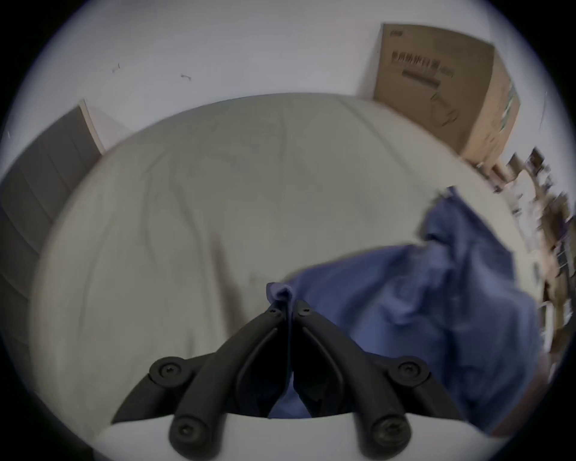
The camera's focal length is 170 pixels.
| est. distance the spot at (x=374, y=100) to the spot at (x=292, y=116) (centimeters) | 62 |
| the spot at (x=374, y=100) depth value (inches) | 25 |
